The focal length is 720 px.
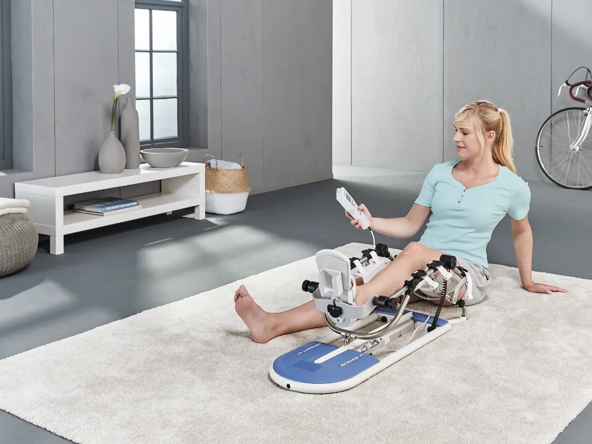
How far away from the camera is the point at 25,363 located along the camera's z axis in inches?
101

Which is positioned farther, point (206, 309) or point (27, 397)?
point (206, 309)

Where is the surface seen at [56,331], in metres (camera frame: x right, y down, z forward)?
(-0.99, 0.46, 2.97)

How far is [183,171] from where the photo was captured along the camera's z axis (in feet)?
16.7

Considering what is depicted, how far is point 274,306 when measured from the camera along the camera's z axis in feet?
10.9

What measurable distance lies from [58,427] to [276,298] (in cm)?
147

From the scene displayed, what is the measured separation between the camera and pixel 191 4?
19.1 feet

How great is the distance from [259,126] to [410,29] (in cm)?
237

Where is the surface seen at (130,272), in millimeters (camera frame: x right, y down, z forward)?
(-901, 274, 3901)

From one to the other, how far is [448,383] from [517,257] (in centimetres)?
110

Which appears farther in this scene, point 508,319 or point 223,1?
point 223,1

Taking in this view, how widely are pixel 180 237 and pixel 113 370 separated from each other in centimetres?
226

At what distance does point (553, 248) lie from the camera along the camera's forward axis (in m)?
4.46

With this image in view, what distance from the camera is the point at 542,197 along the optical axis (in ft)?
20.4

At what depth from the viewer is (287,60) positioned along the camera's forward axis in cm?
673

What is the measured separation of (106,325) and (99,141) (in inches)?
88.8

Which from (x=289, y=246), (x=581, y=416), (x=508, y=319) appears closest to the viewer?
(x=581, y=416)

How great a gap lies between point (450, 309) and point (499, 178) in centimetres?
62

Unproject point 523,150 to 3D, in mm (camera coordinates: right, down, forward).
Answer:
(2297, -719, 7195)

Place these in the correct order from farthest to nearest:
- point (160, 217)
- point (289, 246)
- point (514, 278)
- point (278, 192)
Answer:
point (278, 192)
point (160, 217)
point (289, 246)
point (514, 278)

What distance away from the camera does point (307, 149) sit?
7.13m

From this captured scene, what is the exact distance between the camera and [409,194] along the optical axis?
652cm

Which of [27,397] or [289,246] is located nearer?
[27,397]
